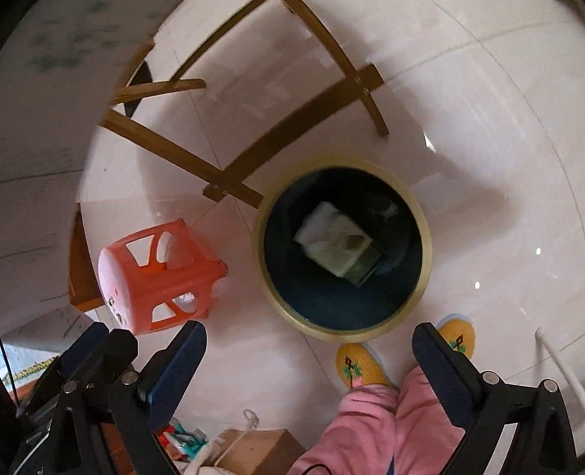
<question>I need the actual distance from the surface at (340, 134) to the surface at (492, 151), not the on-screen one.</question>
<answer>377 mm.</answer>
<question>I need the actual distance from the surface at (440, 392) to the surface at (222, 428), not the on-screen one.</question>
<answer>1325 mm.</answer>
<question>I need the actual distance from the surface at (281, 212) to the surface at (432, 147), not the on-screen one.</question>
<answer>374 mm.</answer>
